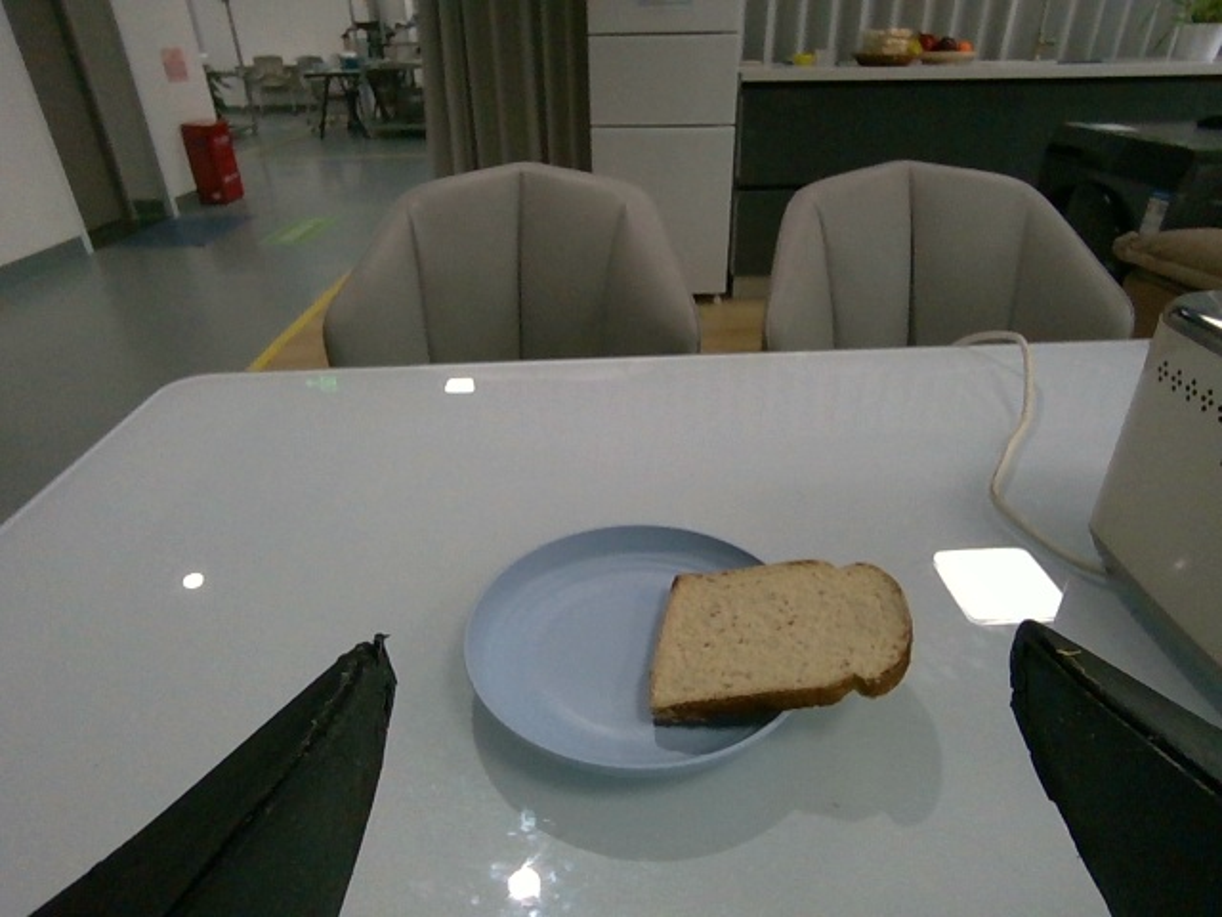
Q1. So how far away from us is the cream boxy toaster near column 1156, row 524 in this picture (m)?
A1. 0.450m.

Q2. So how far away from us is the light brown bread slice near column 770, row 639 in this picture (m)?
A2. 0.403m.

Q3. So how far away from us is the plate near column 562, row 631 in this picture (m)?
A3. 0.468m.

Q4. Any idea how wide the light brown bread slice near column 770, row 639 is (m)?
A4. 0.133m.

